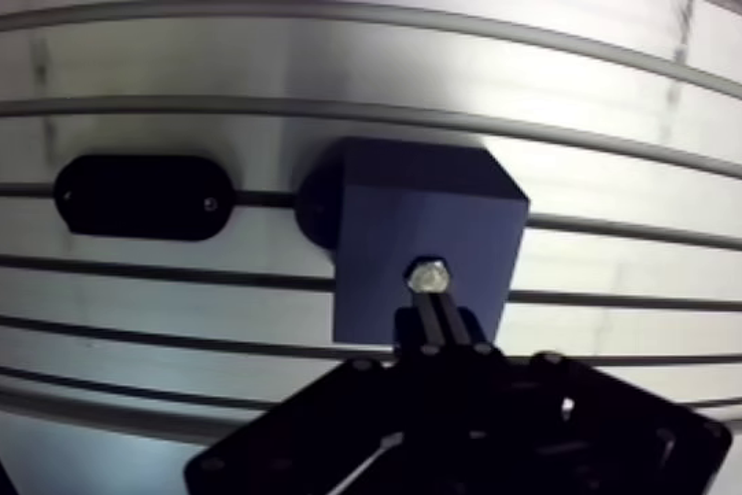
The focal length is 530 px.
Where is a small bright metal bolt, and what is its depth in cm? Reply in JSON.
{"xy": [429, 276], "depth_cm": 21.3}
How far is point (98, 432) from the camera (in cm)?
35.1
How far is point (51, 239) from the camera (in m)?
0.286
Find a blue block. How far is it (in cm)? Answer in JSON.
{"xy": [436, 203], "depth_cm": 20.1}
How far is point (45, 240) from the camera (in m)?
0.286
